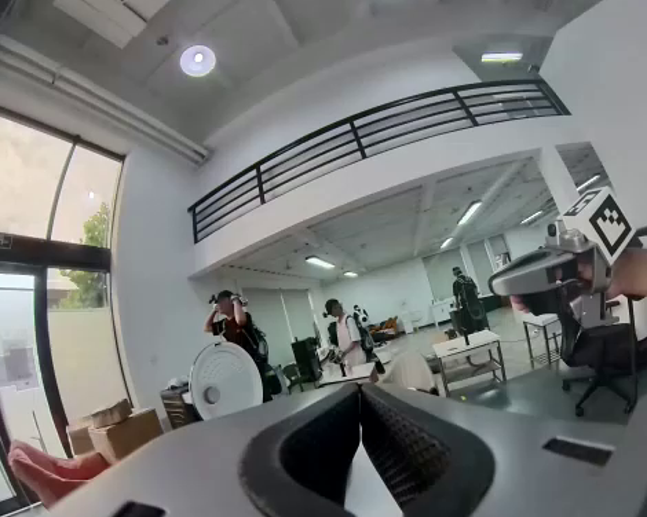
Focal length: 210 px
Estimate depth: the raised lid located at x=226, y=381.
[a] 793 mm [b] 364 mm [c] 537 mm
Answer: [c]
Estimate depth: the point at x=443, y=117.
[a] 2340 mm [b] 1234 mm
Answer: [a]
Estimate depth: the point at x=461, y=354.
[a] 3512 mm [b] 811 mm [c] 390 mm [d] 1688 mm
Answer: [d]
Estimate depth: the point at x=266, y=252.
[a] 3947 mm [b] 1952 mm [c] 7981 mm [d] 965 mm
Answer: [a]
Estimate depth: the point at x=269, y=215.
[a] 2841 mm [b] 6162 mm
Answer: [a]
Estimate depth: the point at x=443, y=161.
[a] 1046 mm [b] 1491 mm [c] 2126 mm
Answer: [c]
